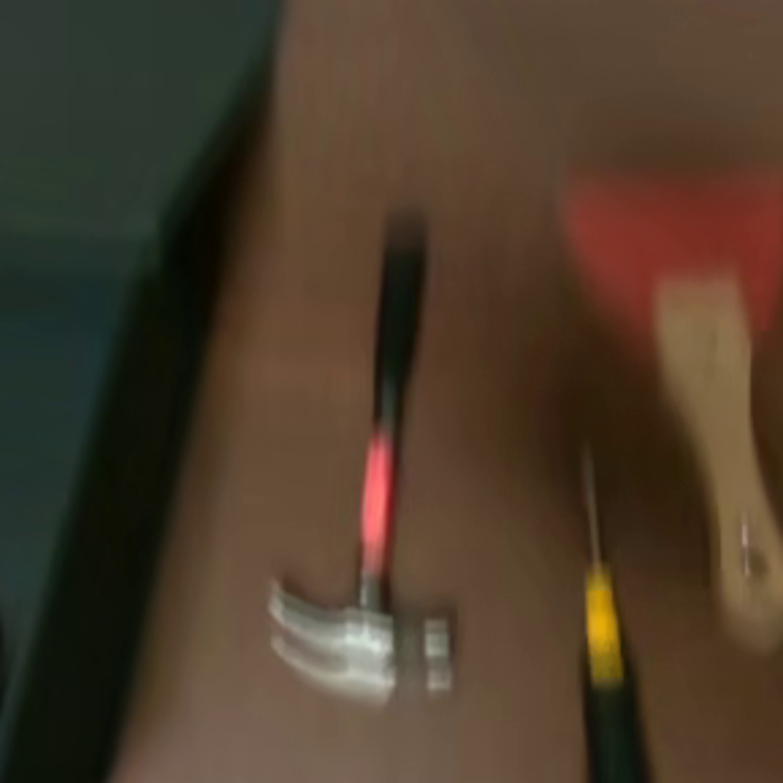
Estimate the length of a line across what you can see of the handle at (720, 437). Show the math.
Physical size ≈ 13.9 cm
Opposite edges: (692, 280), (759, 648)
Size in the image = √((759 - 692)² + (648 - 280)²) = 374 px
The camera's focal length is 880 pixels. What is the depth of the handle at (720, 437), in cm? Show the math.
Depth = focal length × physical size / size in the image = 880 × 13.9 / 374 = 32.7 cm
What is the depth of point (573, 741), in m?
0.297
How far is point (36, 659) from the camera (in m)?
0.240
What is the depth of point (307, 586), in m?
0.323
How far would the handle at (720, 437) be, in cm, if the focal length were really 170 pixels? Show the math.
Depth = focal length × physical size / size in the image = 170 × 13.9 / 374 = 6.3 cm
